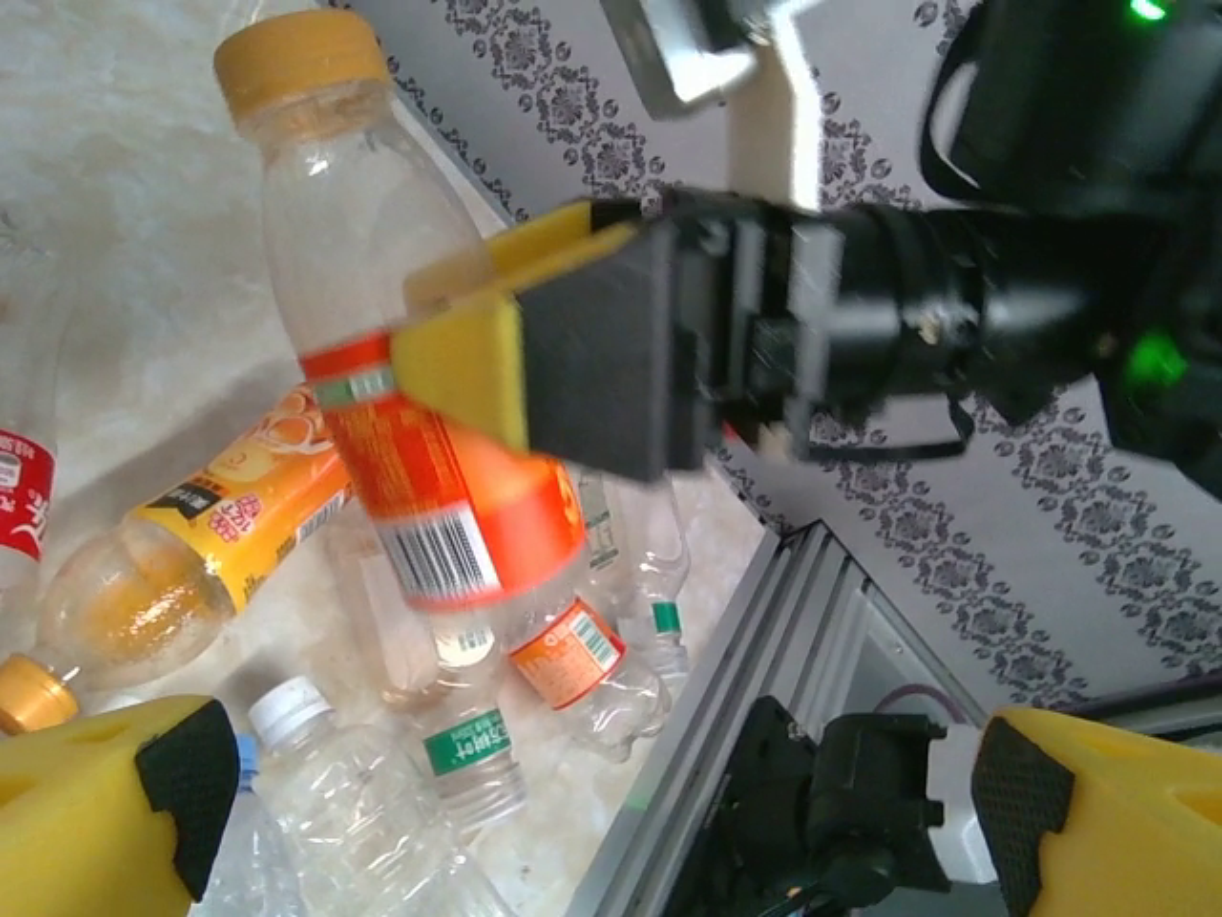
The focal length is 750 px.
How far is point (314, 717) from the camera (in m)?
0.332
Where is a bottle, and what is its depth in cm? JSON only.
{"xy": [363, 820], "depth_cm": 35.4}
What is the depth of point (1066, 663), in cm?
67.1
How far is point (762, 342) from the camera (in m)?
0.171
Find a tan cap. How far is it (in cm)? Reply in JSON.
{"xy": [316, 48], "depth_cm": 17.6}
